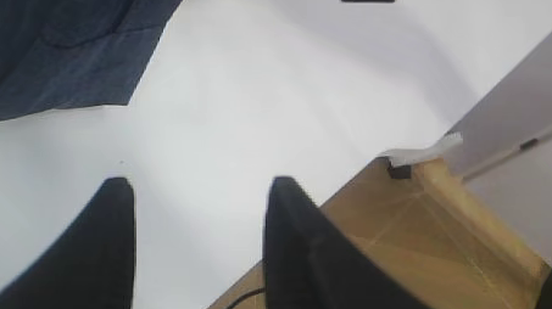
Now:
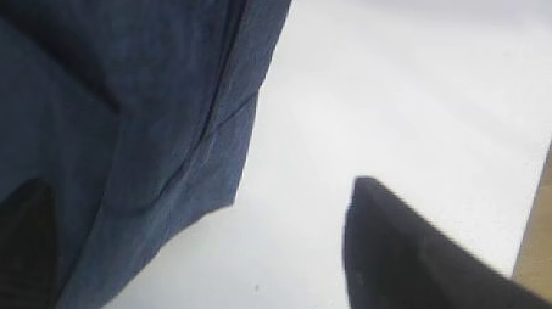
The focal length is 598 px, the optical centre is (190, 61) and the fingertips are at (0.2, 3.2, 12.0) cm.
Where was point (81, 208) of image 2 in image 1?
[26, 36]
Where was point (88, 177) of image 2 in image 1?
[36, 18]
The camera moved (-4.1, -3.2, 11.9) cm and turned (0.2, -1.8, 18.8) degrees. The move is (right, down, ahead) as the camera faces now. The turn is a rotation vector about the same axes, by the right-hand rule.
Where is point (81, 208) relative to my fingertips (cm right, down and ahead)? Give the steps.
Same point in image 1: (26, 36)
Lens distortion: small
With the camera's turn undone = (26, 36) rotated by (-0.2, 1.8, -18.8) degrees = (47, 89)
Shift in y = 89 - 208 = -119 px
Pixels from centre = 89 - 61 = 28 px
Depth = (focal length * move down - pixels from centre * move ahead) / shift = (598 * (-3.2) - 28 * 11.9) / (-119) = (-1913.6 - 333.2) / (-119) = -2246.8 / (-119) = 18.9 cm
Right of the camera = (x - centre x) * depth / focal length = (81 - 190) * 18.9 / 598 = -3.4 cm
Down from the camera = (y - centre y) * depth / focal length = (208 - 61) * 18.9 / 598 = 4.6 cm
Offset = (right, down, depth) - fingertips = (-3.4, 4.6, 18.9) - (0.2, 3.2, 12.0) = (-3.6, 1.4, 6.9) cm
Between the fingers? no
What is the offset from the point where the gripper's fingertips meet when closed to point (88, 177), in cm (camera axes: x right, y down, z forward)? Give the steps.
Same point in image 1: (36, 18)
Lens distortion: small
With the camera's turn undone = (36, 18) rotated by (-0.2, 1.8, -18.8) degrees = (50, 69)
Shift in y = 69 - 177 = -108 px
Pixels from centre = 69 - 61 = 8 px
Depth = (focal length * move down - pixels from centre * move ahead) / shift = (598 * (-3.2) - 8 * 11.9) / (-108) = (-1913.6 - 95.2) / (-108) = -2008.8 / (-108) = 18.6 cm
Right of the camera = (x - centre x) * depth / focal length = (88 - 190) * 18.6 / 598 = -3.2 cm
Down from the camera = (y - centre y) * depth / focal length = (177 - 61) * 18.6 / 598 = 3.6 cm
Offset = (right, down, depth) - fingertips = (-3.2, 3.6, 18.6) - (0.2, 3.2, 12.0) = (-3.4, 0.4, 6.6) cm
Between the fingers? no
